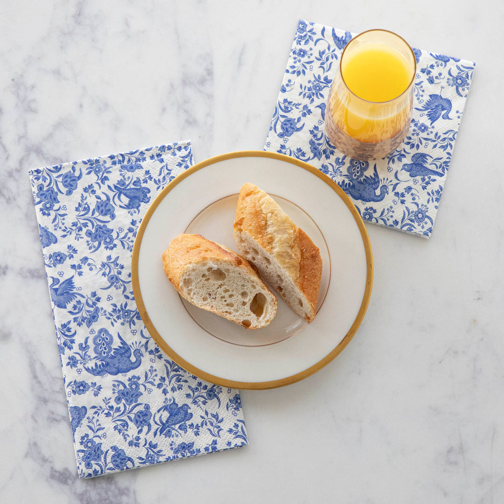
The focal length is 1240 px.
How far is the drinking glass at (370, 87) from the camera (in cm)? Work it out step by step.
Edge pixels: (376, 29), (363, 160)
True size ≈ 8.3 cm
Size in the image = √((376 - 363)² + (160 - 29)²) = 132 px
Depth = focal length × true size / size in the image = 1240 × 8.3 / 132 = 78.0 cm
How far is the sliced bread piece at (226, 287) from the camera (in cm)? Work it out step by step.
Edge pixels: (165, 250), (276, 314)
True size ≈ 8.3 cm
Size in the image = √((276 - 165)² + (314 - 250)²) = 128 px
Depth = focal length × true size / size in the image = 1240 × 8.3 / 128 = 80.4 cm
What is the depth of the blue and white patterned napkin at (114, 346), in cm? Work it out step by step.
Edge pixels: (105, 155), (165, 462)
True size ≈ 20.8 cm
Size in the image = √((165 - 105)² + (462 - 155)²) = 313 px
Depth = focal length × true size / size in the image = 1240 × 20.8 / 313 = 82.4 cm
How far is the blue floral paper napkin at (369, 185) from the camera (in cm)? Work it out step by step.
Edge pixels: (275, 105), (453, 150)
True size ≈ 12.2 cm
Size in the image = √((453 - 275)² + (150 - 105)²) = 184 px
Depth = focal length × true size / size in the image = 1240 × 12.2 / 184 = 82.2 cm
